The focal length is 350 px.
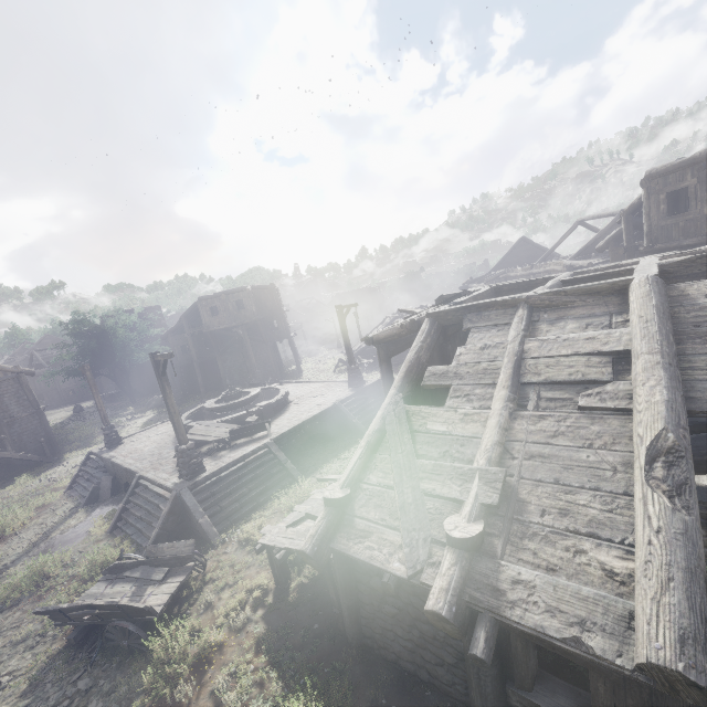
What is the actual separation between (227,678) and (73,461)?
957 inches

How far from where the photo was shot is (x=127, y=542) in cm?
1234

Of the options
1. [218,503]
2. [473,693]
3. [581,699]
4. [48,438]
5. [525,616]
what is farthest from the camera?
[48,438]

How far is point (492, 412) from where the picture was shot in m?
6.30

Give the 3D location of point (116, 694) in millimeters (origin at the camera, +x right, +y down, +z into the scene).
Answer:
(-4726, 6797, 7051)

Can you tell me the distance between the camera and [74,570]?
11516 mm

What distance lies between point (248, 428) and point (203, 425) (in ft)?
7.34

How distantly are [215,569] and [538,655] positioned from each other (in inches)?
327

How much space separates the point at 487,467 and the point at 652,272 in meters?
5.11

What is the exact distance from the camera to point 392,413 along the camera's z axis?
24.3ft

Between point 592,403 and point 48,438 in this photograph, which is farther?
point 48,438

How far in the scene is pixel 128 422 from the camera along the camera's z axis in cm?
3089

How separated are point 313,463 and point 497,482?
37.3ft

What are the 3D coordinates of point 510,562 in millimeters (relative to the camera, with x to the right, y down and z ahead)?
(2007, 2669, 4508)

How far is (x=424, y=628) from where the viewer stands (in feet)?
19.1

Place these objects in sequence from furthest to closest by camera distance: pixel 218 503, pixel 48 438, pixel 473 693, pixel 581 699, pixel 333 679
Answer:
pixel 48 438 → pixel 218 503 → pixel 333 679 → pixel 473 693 → pixel 581 699

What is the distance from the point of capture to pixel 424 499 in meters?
5.73

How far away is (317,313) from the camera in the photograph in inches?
2719

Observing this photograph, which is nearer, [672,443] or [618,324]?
[672,443]

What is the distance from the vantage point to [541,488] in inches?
196

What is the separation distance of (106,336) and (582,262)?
4493cm

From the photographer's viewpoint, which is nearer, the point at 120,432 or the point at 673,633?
the point at 673,633

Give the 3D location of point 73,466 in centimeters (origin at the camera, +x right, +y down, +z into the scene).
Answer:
(-1832, 741, 2312)
